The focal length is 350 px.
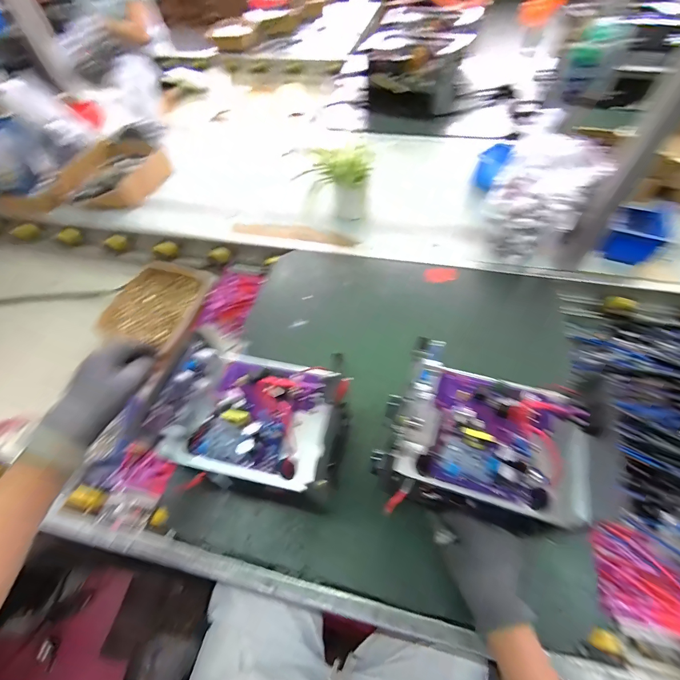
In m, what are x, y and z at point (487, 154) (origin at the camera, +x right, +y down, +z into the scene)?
(0.361, -0.455, 0.845)

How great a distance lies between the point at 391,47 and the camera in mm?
1068

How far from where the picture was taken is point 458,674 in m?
0.48

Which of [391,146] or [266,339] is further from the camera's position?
[391,146]

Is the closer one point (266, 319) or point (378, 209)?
point (266, 319)

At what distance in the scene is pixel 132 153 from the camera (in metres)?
1.06

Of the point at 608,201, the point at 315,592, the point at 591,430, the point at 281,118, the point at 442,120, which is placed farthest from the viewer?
the point at 281,118

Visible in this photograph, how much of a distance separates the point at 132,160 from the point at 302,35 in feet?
3.69

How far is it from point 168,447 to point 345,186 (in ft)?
2.01

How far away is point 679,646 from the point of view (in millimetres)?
430

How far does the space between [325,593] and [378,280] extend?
20.96 inches

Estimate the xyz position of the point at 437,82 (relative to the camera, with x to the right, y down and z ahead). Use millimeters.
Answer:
(289, -765, 1024)

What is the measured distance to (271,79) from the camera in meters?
1.46

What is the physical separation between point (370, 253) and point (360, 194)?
0.13 meters

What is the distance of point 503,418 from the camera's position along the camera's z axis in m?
0.39

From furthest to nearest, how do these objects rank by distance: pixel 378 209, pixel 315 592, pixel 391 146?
pixel 391 146 → pixel 378 209 → pixel 315 592

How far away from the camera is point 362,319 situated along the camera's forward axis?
2.400 feet

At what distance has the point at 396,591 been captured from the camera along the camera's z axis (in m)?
0.42

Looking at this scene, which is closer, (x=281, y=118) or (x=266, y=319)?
(x=266, y=319)

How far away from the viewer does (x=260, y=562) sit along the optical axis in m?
0.47

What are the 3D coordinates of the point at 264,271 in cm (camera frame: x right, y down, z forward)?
(-17.3, -15.9, 79.8)

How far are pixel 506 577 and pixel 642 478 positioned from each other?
11.74 inches

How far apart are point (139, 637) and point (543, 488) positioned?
3.928 feet
